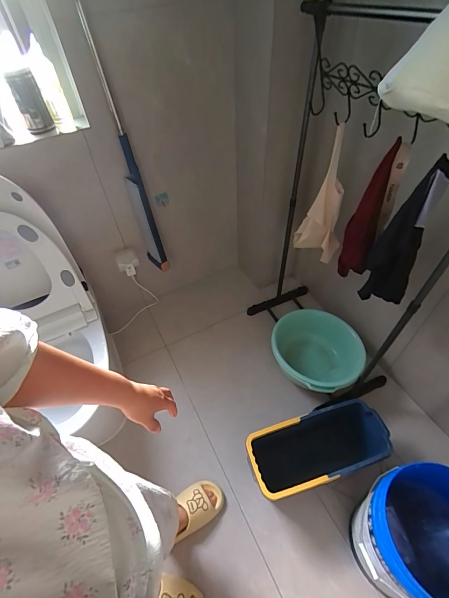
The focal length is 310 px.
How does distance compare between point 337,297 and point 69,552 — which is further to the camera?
point 337,297

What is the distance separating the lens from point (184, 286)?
175.7 centimetres

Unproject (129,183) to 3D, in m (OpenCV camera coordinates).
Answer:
(-0.370, -0.452, 1.180)

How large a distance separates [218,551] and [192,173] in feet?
4.585

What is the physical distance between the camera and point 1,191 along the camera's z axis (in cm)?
94.7

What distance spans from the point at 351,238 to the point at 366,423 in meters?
0.648

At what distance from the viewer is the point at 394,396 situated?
4.470 feet

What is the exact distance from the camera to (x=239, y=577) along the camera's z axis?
3.323ft

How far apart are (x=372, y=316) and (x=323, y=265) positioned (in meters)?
0.355

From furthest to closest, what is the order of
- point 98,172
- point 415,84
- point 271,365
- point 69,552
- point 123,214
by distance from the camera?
point 271,365, point 123,214, point 98,172, point 415,84, point 69,552

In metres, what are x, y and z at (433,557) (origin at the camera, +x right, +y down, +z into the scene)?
(0.563, 0.700, 0.865)

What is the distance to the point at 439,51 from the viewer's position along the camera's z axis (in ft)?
1.615

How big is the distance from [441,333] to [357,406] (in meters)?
0.391

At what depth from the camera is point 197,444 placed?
1.255 metres

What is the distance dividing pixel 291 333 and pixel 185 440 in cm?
65.2

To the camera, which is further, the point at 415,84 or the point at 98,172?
the point at 98,172

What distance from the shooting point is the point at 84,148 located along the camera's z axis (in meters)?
1.036

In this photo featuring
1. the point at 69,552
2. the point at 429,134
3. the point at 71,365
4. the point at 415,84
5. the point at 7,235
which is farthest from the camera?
the point at 7,235

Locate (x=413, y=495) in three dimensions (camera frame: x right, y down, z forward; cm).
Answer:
(53.7, 56.0, 90.7)

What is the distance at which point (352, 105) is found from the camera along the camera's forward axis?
85.8 cm

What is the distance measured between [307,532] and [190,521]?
403 mm

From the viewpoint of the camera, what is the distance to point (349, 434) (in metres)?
1.114

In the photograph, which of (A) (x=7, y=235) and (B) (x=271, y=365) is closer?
(A) (x=7, y=235)
